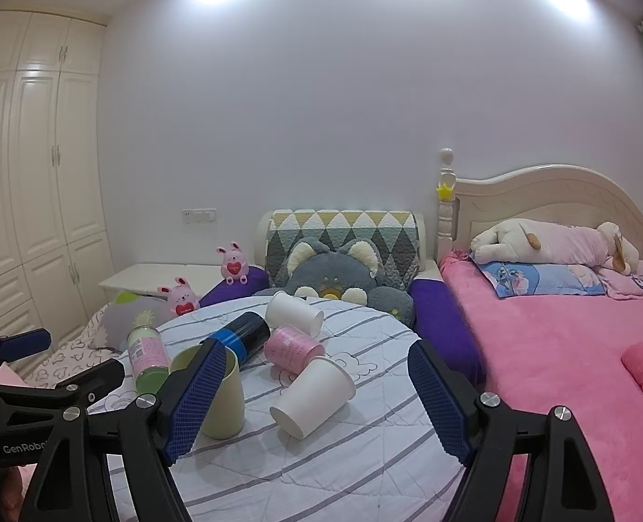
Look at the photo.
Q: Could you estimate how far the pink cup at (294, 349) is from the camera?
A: 38.0 centimetres
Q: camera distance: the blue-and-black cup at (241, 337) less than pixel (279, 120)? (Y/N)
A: Y
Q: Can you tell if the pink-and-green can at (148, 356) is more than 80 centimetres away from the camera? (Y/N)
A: N
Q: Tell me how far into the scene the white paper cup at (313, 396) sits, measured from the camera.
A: 28.8 centimetres
